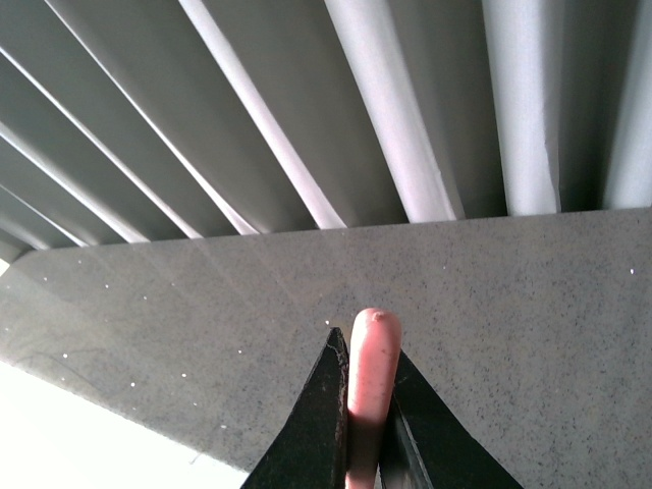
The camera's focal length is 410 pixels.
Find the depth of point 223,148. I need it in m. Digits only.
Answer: 0.543
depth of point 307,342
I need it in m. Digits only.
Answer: 0.479
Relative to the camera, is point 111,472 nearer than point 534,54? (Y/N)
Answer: N.
